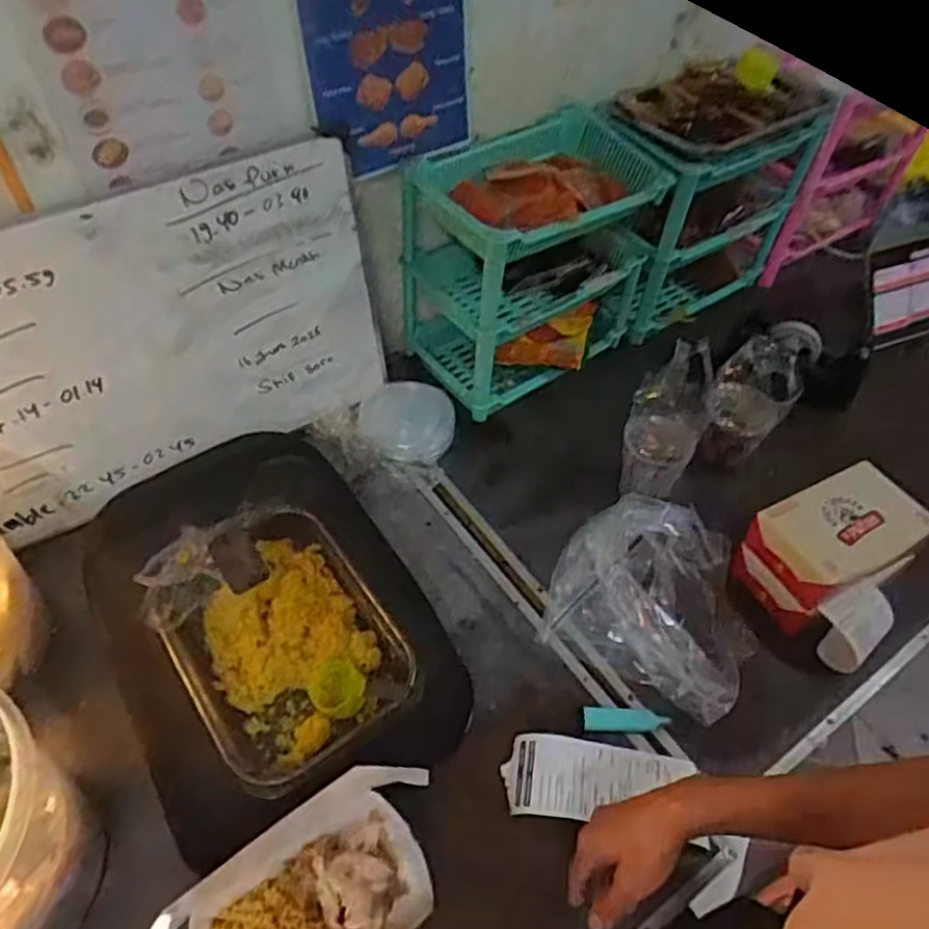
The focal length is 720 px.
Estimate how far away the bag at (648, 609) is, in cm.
84.0
